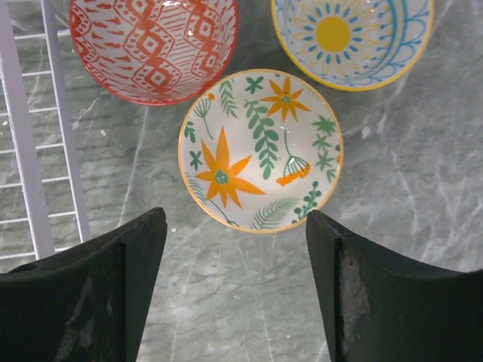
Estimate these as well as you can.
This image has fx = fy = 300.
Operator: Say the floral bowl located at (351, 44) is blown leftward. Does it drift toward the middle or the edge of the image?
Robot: the middle
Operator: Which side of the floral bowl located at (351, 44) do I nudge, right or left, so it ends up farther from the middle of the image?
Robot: left
